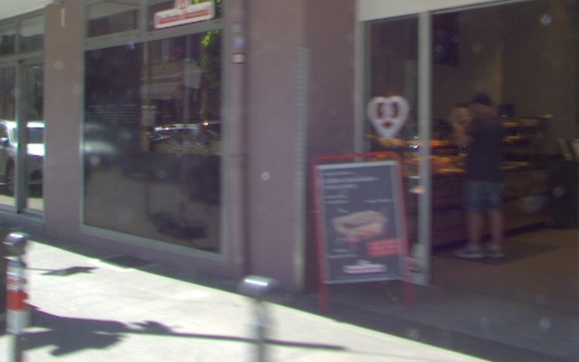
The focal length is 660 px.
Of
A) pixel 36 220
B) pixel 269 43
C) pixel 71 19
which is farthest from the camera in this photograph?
pixel 36 220

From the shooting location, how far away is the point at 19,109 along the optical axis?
9944 mm

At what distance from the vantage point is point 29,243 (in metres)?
8.32

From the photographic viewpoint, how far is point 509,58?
9000 millimetres

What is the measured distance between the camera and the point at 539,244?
7.60 metres

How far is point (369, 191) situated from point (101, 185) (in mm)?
3893

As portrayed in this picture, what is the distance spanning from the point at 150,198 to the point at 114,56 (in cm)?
173

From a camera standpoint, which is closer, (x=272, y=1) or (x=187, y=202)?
(x=272, y=1)

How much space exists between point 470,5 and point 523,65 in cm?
411

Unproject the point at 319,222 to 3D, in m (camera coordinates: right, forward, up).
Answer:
(0.25, 5.35, -0.31)

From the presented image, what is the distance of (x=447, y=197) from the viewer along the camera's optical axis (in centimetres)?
685

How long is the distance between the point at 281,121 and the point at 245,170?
609mm

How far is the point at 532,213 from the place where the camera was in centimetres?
890

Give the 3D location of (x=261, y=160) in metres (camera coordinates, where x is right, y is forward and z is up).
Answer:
(-0.24, 5.88, 0.18)

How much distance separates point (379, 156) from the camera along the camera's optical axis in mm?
6759

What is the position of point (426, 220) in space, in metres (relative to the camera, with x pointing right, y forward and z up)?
(1.48, 7.20, -0.41)

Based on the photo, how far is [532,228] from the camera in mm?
8711

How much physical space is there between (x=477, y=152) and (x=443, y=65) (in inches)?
215

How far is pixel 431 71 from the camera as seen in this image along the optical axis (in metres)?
12.4

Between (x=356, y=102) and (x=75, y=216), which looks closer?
(x=356, y=102)

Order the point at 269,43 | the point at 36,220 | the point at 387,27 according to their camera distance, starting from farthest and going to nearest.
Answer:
the point at 36,220, the point at 387,27, the point at 269,43

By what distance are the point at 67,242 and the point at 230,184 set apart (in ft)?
10.2

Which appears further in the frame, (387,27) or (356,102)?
(387,27)
